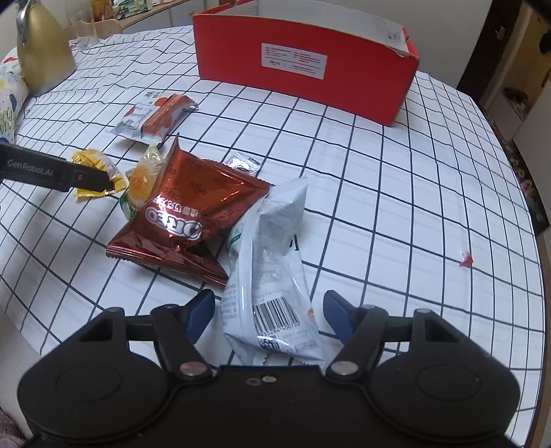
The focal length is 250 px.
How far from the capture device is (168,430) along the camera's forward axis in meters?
0.04

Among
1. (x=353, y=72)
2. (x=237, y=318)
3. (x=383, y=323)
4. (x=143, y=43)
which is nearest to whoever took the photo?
(x=383, y=323)

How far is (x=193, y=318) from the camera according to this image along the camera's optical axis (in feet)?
0.34

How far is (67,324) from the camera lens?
5.94 inches

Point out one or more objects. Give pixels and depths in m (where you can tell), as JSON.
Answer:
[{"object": "silver-white snack bag", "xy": [271, 275], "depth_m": 0.132}, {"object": "red scrap", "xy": [465, 260], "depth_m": 0.195}, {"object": "small silver sachet", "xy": [242, 161], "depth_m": 0.235}, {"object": "copper-red Oreo packet", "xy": [186, 221], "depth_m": 0.143}, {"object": "gold kettle", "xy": [43, 51]}]

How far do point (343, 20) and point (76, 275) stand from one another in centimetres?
52.0

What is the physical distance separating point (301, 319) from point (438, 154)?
0.937 ft

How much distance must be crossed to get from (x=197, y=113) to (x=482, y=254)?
14.10 inches

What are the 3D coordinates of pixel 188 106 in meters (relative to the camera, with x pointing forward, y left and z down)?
(0.264, 0.095, -0.151)

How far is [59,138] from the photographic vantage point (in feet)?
0.85

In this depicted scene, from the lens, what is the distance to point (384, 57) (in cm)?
20.1

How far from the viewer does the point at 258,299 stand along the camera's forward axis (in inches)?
4.83

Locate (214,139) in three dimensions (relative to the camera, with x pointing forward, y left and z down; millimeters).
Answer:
(250, 58, -99)

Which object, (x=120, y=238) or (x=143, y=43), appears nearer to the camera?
(x=120, y=238)

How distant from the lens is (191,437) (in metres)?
0.04

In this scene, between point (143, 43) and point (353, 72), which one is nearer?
point (353, 72)

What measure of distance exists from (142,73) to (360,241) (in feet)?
1.40

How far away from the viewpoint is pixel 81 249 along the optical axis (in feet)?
0.60
